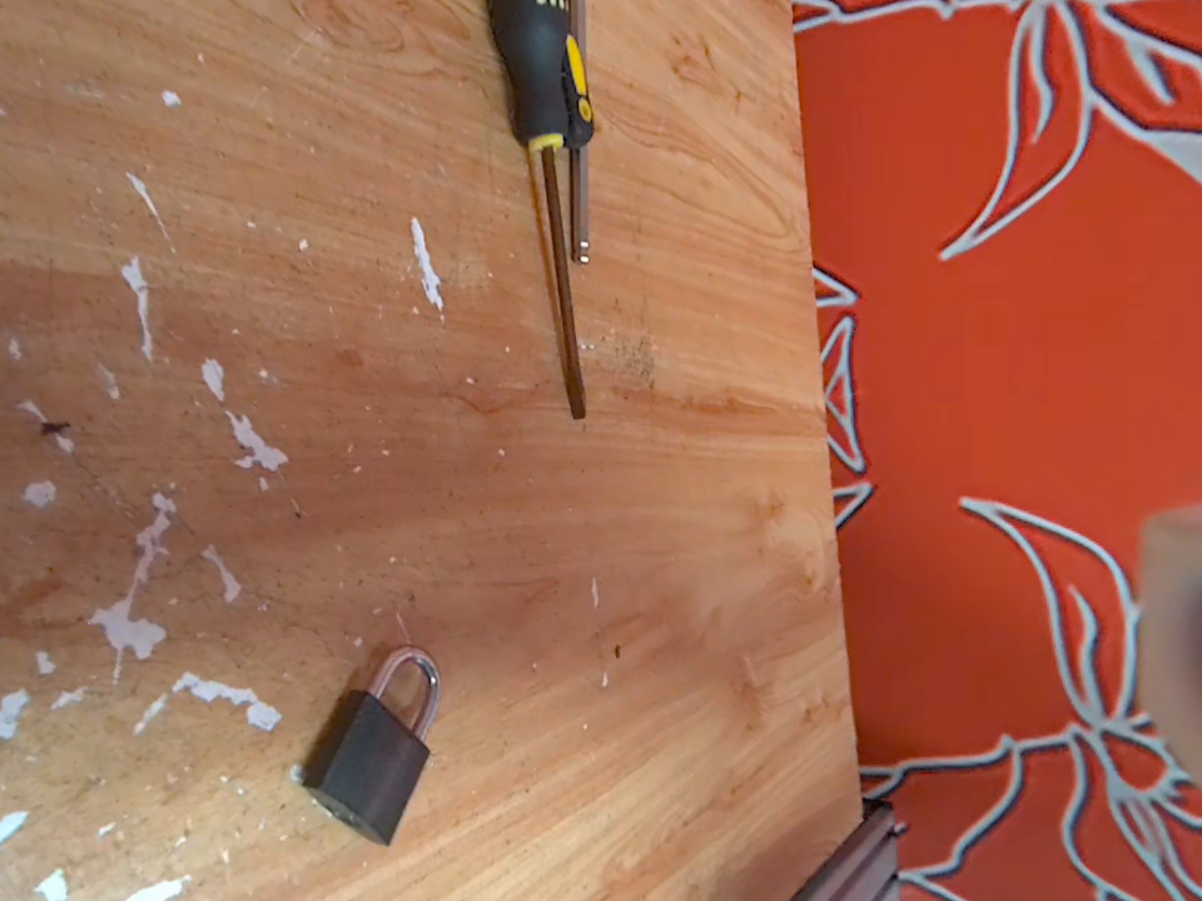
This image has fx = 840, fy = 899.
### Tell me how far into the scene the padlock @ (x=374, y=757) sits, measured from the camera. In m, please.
The padlock @ (x=374, y=757) lies at roughly 0.237 m from the camera.

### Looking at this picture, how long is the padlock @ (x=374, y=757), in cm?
The real-world length of the padlock @ (x=374, y=757) comes to approximately 5.3 cm.

